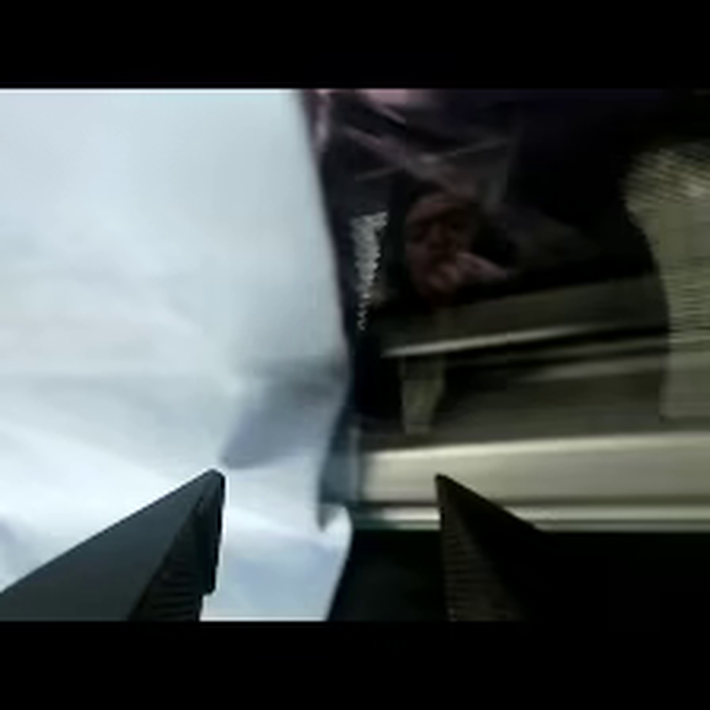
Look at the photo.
**Please compute the straight-line distance between pixel x=33, y=331 and pixel x=337, y=172. I need it in millimetres.**
~95 mm

**Distance between pixel x=667, y=236 and pixel x=90, y=553 please
I need it in millimetres.**
~107 mm

**distance from pixel x=343, y=175 to pixel x=416, y=416 (millimetres)?**
~73 mm

**between pixel x=416, y=416 and pixel x=90, y=553 which is further from camera**
pixel x=416, y=416

**I'd like to know which is nearer the camera: pixel x=667, y=236 or pixel x=33, y=331.**
pixel x=667, y=236

**Camera distance of pixel x=337, y=172 (millimetres)?**
~122 mm

**Camera distance of pixel x=378, y=239 (millimetres)?**
~133 mm

**How far away from the viewer does pixel x=343, y=175 sit (millimetres)?**
~122 mm

